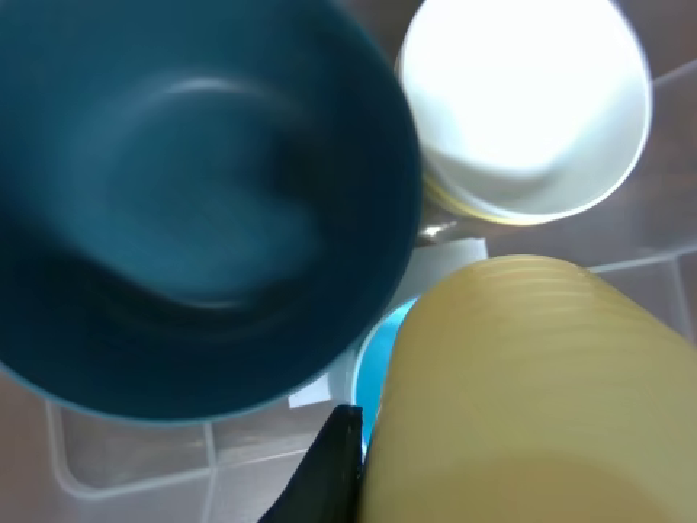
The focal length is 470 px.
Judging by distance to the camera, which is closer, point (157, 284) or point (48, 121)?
point (48, 121)

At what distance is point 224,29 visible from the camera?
0.644 ft

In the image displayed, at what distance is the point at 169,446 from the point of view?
243 millimetres

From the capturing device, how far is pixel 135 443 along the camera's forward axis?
9.50 inches

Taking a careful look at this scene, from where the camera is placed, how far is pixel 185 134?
0.727 ft

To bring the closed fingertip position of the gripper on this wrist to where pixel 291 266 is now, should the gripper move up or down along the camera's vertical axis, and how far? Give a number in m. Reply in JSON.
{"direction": "up", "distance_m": 0.031}

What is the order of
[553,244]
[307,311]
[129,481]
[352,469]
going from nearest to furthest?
[352,469] → [307,311] → [129,481] → [553,244]

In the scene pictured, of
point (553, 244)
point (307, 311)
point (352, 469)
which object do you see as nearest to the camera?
point (352, 469)

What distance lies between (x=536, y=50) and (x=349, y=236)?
0.14 m

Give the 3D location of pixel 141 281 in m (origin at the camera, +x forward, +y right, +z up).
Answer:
(0.215, -0.094, -0.009)

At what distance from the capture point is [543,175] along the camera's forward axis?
0.25 meters

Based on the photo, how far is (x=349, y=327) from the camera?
0.17 m

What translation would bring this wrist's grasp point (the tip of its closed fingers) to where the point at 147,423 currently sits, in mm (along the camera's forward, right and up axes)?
(55, -65, -18)

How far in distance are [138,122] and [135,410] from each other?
130 mm

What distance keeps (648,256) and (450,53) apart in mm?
171

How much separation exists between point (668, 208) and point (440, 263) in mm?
155

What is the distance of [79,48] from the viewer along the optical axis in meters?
0.18

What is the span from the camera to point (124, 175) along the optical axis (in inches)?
8.55

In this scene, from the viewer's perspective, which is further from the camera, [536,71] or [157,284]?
[536,71]

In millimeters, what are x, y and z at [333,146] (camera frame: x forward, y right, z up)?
(217, -7, 53)

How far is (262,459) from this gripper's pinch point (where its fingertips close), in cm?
17.3

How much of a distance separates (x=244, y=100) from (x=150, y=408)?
14.1 centimetres

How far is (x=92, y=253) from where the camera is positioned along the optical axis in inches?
8.26

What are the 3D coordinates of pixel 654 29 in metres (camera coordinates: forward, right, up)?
(0.297, 0.198, 0.150)

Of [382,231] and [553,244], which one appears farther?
[553,244]

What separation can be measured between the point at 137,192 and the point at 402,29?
175 millimetres

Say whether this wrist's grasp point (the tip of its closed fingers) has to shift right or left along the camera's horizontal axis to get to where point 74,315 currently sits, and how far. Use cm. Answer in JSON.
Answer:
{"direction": "left", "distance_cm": 10.9}
